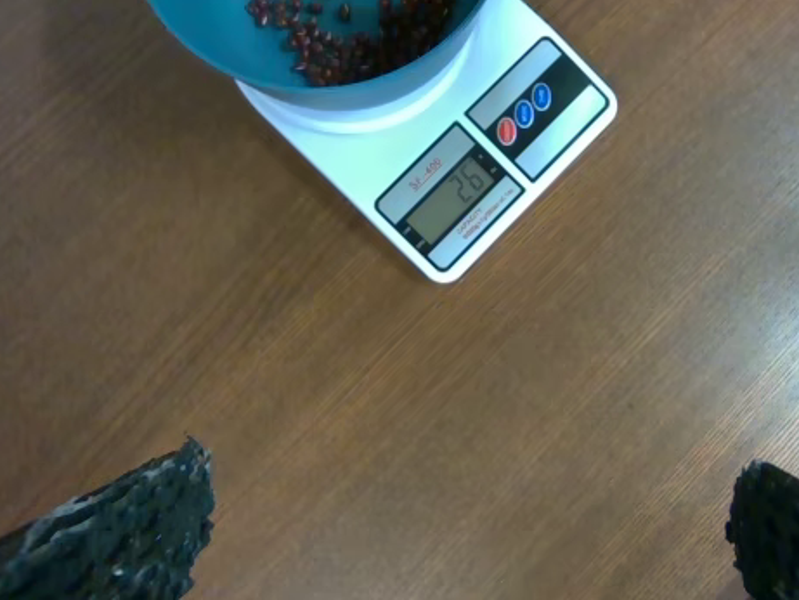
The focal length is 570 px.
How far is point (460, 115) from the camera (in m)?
0.319
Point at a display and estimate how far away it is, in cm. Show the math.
Location: (467, 182)
Edges: (418, 232), (482, 168)
Span in the image = √((482 - 418)² + (232 - 168)²) = 91 px
Actual span ≈ 5.1 cm
Distance = focal length · actual span / span in the image = 570 · 5.1 / 91 = 31.9 cm
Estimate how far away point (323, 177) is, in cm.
33.6
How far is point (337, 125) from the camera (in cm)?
30.3
